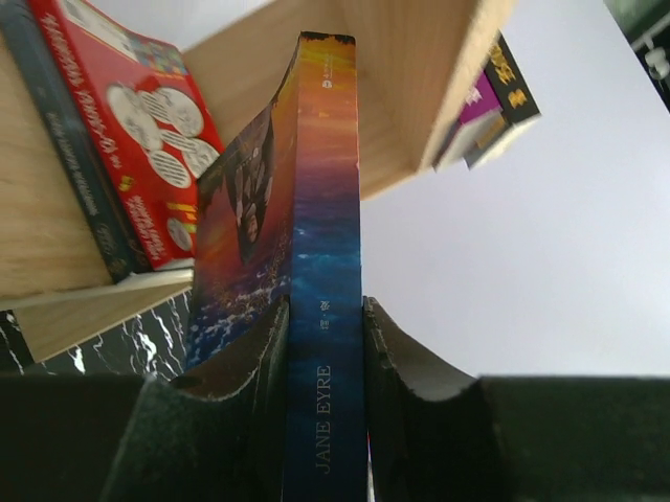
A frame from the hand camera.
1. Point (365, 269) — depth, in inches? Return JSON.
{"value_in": 32.0}
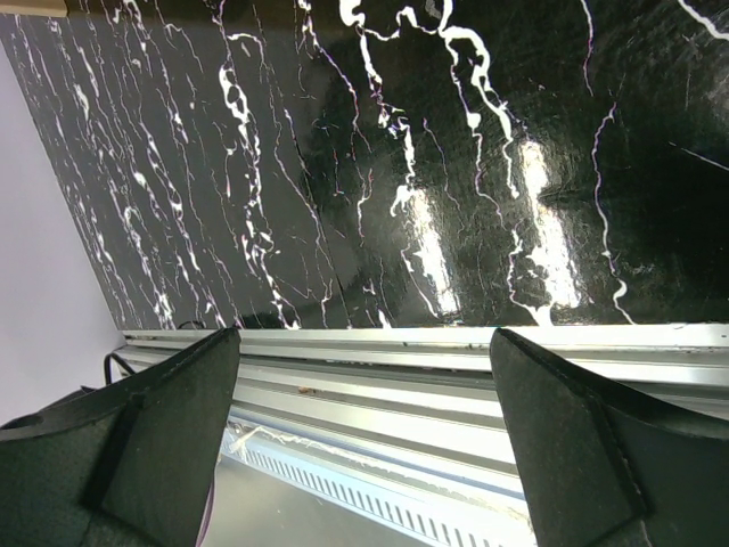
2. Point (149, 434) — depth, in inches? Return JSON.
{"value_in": 3.5}
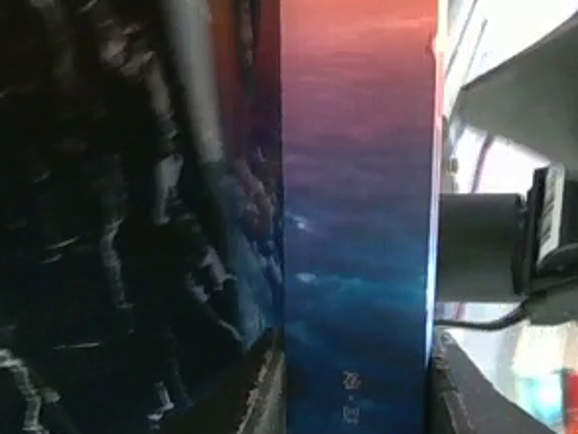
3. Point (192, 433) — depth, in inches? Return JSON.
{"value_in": 3.7}
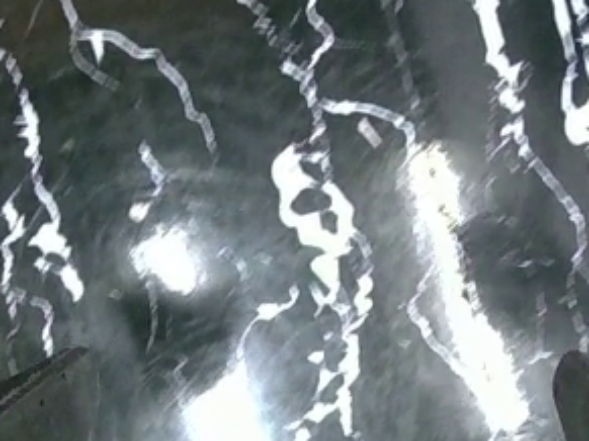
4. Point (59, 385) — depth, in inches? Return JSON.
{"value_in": 5.1}
